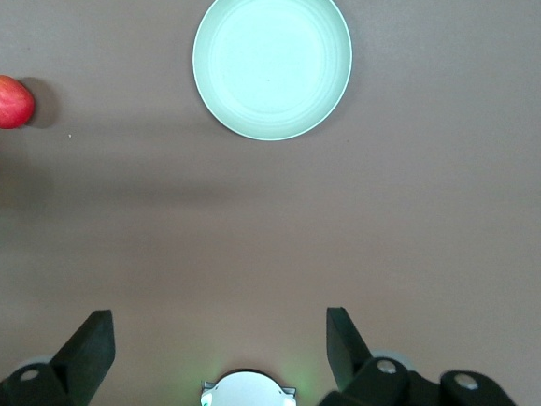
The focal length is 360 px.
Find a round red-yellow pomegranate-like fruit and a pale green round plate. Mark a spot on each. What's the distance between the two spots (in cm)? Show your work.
Round red-yellow pomegranate-like fruit: at (0, 99), depth ≈ 51.2 cm
Pale green round plate: at (272, 54), depth ≈ 52.5 cm
Difference across the image ≈ 39.5 cm
Depth difference = 52.5 − 51.2 = 1.3 cm
Straight-line distance = √(difference across the image² + depth difference²) = √(39.5² + 1.3²) = 39.5 cm
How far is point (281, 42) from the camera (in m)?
0.520
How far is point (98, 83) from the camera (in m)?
0.560
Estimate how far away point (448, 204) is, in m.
0.578
